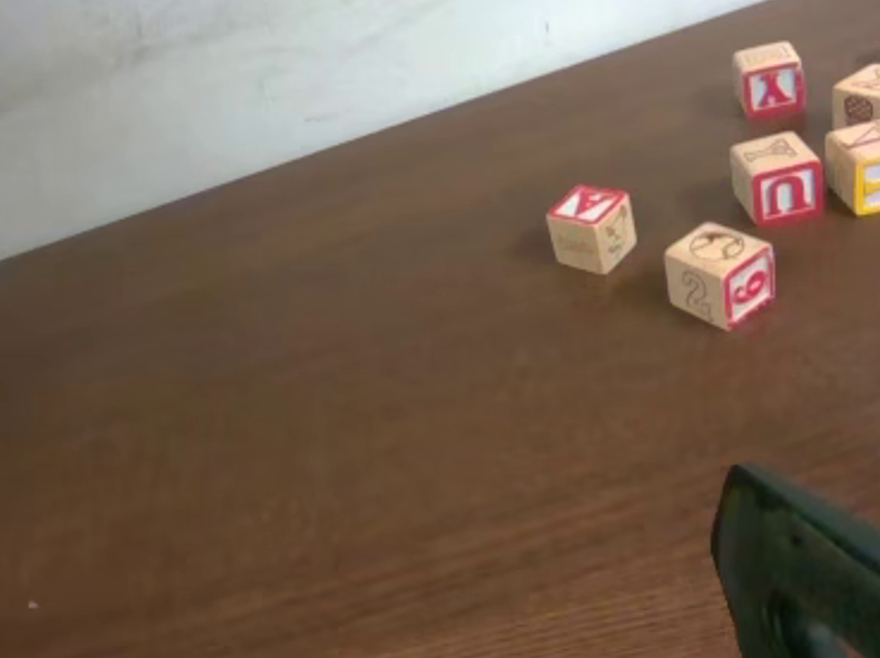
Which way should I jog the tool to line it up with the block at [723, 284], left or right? Right
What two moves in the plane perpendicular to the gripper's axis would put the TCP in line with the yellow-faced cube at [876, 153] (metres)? Right: 0.238 m and down: 0.044 m
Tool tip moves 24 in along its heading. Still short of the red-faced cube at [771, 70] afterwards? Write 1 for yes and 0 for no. 0
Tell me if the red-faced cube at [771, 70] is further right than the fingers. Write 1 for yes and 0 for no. 1
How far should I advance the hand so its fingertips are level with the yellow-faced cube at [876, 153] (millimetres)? Around 254 mm
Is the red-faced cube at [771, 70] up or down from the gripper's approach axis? Down
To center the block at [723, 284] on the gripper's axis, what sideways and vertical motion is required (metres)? Right: 0.156 m and down: 0.083 m
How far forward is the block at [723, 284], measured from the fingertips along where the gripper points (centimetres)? Around 20.3 cm
